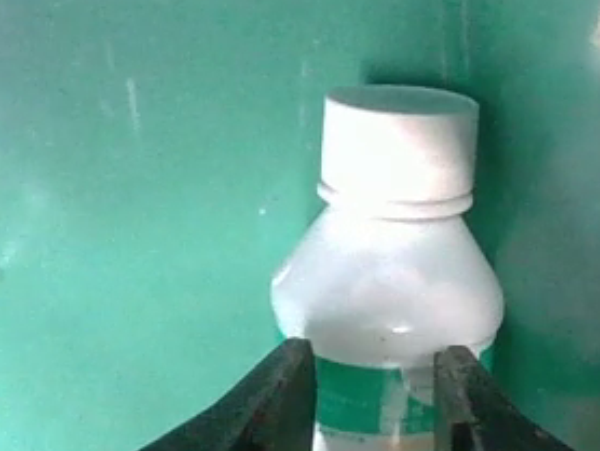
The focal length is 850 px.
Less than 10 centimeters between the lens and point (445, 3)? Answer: no
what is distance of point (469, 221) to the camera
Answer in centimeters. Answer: approx. 17 centimeters
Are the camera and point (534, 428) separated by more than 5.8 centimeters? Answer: yes
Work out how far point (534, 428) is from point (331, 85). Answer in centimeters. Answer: approx. 10 centimeters
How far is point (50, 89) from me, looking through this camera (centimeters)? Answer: approx. 17 centimeters
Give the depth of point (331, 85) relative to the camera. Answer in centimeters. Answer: approx. 18 centimeters
